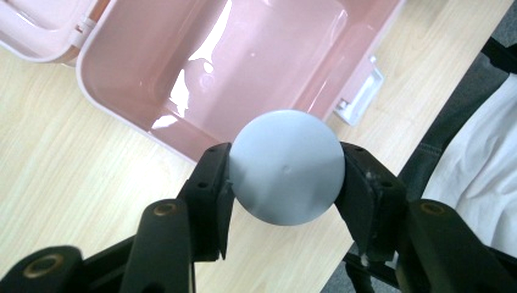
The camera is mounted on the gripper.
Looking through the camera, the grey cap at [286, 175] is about 8.9 cm away.
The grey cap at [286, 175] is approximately 3.9 cm in width.
